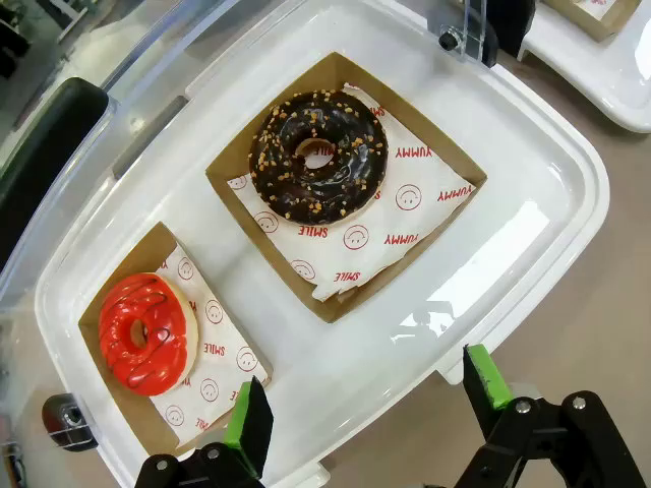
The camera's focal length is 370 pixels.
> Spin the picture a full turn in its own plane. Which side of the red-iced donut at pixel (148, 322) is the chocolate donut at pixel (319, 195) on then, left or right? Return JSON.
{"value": "right"}
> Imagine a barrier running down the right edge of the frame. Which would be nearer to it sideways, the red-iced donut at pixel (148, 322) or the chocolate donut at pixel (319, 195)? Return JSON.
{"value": "the chocolate donut"}
